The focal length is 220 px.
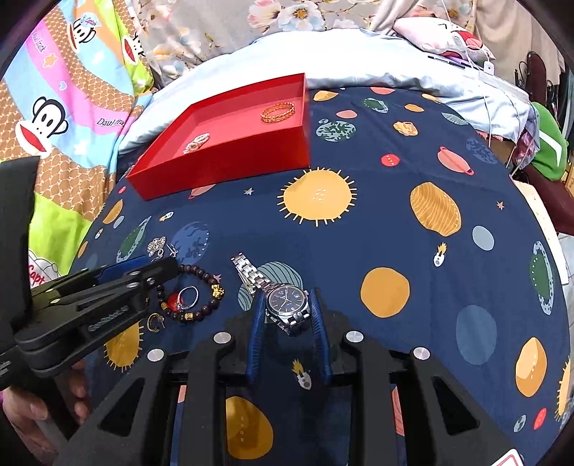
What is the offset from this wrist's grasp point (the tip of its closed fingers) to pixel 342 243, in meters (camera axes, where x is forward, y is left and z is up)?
(0.033, -0.039, 0.035)

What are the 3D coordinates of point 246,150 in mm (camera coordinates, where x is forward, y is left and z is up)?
(201, 40, 88)

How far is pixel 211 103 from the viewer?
0.36m

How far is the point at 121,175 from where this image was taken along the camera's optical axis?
444mm

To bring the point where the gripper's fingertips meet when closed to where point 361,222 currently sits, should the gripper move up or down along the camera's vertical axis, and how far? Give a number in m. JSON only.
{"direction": "up", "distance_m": 0.052}

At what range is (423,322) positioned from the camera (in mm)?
116

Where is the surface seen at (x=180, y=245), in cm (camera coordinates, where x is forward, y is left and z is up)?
(20.3, 10.7, -0.4)

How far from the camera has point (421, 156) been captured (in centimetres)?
19.7

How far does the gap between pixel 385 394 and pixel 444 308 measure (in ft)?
0.33

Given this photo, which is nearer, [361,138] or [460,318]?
[460,318]

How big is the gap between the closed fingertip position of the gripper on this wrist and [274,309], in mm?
15

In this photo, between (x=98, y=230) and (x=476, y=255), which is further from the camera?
(x=98, y=230)

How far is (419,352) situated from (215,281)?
5.82 inches

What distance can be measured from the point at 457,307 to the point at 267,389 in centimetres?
13.6

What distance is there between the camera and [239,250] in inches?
7.17

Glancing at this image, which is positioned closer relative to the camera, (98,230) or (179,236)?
(179,236)

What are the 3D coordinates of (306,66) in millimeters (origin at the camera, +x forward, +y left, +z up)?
(392, -42, 399)

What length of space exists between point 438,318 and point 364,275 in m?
0.06

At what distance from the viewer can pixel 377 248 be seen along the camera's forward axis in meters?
0.15

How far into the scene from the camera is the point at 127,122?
1.571 ft

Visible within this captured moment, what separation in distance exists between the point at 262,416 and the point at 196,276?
123 millimetres

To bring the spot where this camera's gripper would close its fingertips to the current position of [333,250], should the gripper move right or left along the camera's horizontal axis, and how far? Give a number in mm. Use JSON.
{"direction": "right", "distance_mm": 32}

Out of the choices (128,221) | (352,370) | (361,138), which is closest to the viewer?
(352,370)

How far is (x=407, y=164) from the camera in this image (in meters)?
0.19

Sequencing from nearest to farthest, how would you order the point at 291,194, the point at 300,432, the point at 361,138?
the point at 300,432, the point at 291,194, the point at 361,138

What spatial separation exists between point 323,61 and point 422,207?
0.49m

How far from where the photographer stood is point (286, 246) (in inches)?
6.80
